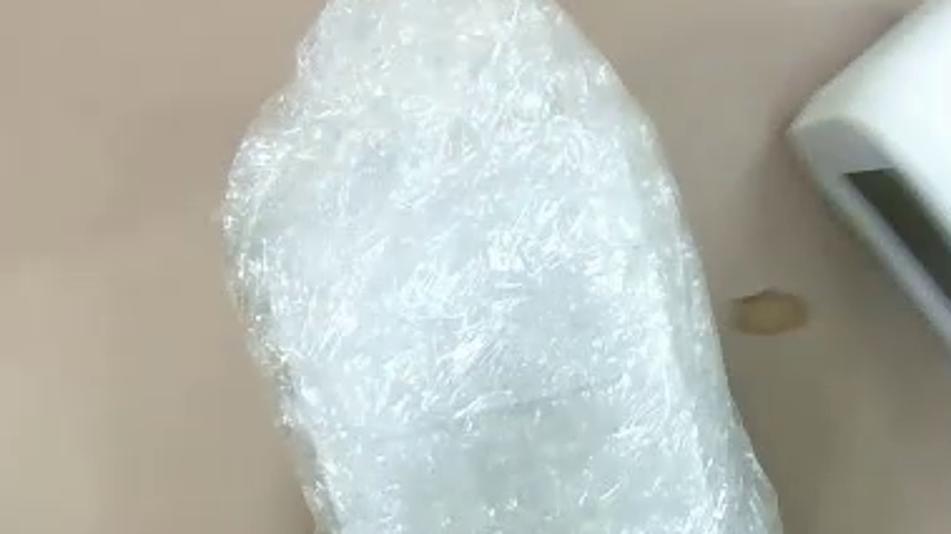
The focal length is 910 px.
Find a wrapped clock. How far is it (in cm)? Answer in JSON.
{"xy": [508, 389], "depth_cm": 9.8}
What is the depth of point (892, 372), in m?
0.195
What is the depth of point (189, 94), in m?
0.200
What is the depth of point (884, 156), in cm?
12.5
